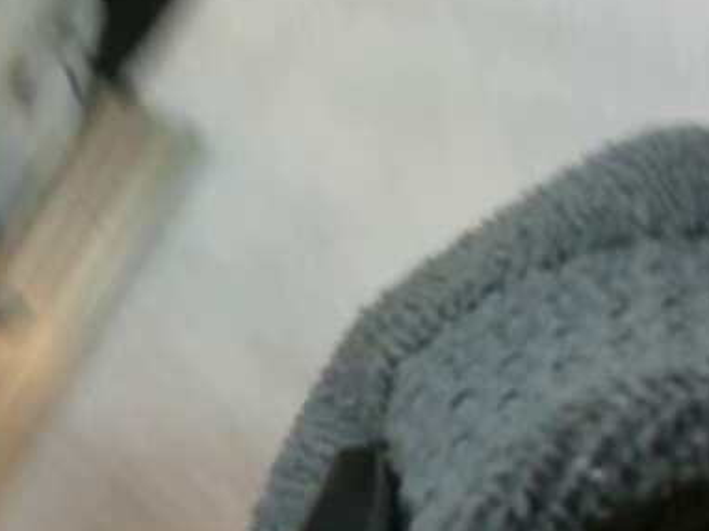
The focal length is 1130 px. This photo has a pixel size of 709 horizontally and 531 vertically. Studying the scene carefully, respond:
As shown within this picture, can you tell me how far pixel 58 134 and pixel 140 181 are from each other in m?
0.056

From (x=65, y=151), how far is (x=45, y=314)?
78 mm

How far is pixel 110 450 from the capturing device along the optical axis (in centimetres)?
46.7

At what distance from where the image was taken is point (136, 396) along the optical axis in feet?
1.542

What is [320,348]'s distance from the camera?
1.390 feet

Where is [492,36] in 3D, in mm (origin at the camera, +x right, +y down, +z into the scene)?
(53, -88, 431)

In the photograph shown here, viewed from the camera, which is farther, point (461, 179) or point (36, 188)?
point (36, 188)

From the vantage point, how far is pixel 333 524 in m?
0.091

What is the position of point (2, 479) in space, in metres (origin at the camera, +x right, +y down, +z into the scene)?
(-0.154, 0.094, 0.500)

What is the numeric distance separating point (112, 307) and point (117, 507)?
90mm

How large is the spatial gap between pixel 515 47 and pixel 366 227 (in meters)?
0.088

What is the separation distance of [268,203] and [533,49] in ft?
0.409

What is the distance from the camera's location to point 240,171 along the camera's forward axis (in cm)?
48.1

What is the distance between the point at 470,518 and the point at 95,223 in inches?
17.69

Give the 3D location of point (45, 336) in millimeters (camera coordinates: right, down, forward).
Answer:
(-139, 32, 514)

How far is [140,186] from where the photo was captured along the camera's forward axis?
1.687 feet

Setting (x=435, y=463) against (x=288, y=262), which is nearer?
(x=435, y=463)

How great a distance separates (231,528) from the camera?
0.418 m

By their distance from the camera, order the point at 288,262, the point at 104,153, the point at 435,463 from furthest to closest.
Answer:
the point at 104,153, the point at 288,262, the point at 435,463

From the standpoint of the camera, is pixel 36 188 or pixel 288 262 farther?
pixel 36 188

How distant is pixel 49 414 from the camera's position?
1.630ft

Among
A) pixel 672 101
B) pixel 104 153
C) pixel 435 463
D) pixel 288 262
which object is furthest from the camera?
pixel 104 153

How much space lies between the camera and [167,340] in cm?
47.0
